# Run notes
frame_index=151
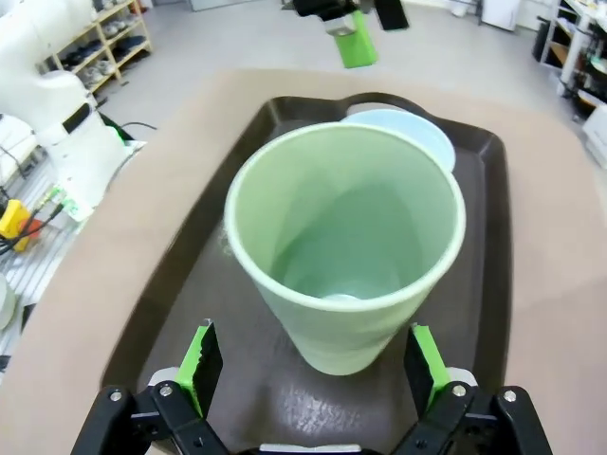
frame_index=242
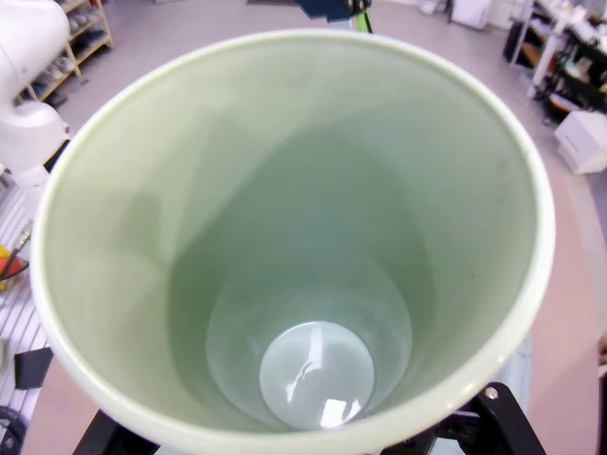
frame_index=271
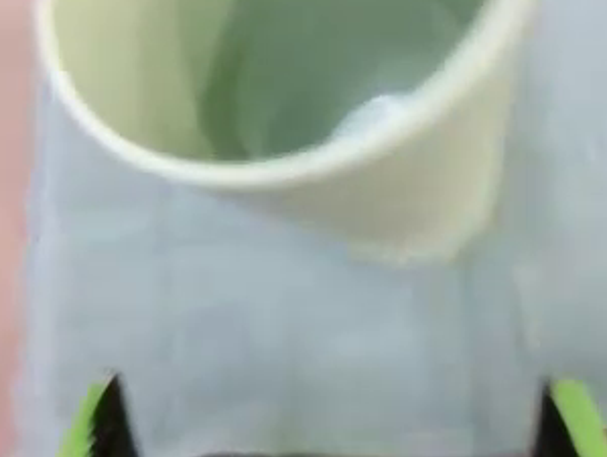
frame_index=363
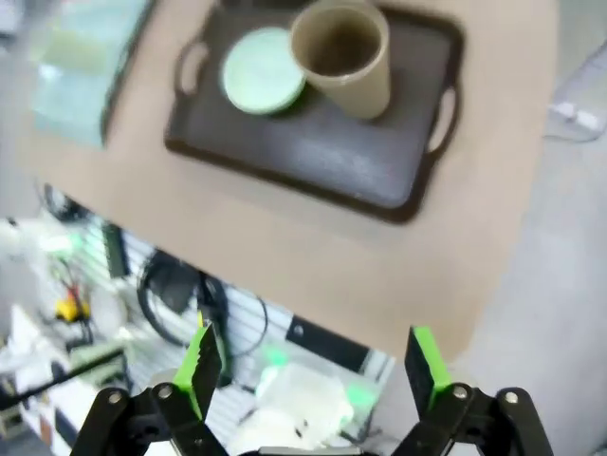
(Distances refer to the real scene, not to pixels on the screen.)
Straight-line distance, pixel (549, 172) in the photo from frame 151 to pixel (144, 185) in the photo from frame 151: 476 millimeters.
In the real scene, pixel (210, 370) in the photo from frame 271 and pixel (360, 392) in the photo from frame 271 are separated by 54 millimeters, point to point.
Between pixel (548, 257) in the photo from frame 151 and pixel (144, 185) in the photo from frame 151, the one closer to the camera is pixel (548, 257) in the photo from frame 151.
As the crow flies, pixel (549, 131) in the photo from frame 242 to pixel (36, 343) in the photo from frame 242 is 2622 millimeters.
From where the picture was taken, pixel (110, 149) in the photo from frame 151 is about 512 millimeters away.
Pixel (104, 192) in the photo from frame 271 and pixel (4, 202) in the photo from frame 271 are 62 millimeters apart.
